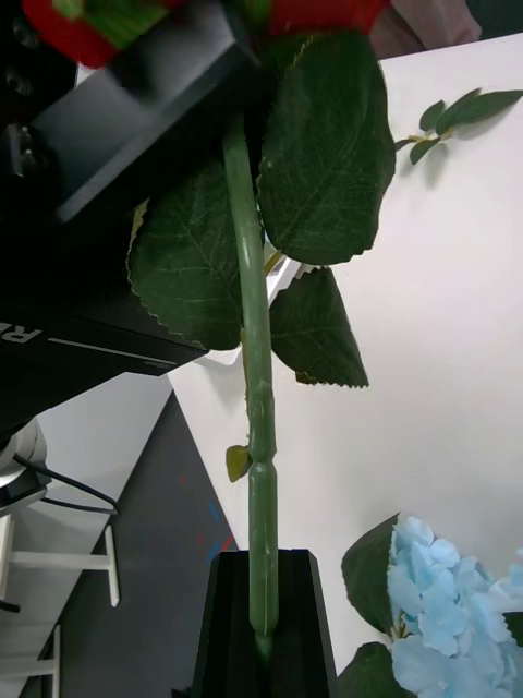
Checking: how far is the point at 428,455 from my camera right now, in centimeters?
41.5 cm
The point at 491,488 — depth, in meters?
0.358 m
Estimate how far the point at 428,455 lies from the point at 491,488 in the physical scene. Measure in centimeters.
6.6 cm
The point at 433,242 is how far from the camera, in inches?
19.3 in
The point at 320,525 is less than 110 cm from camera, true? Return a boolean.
true
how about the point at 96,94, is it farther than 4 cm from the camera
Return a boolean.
true
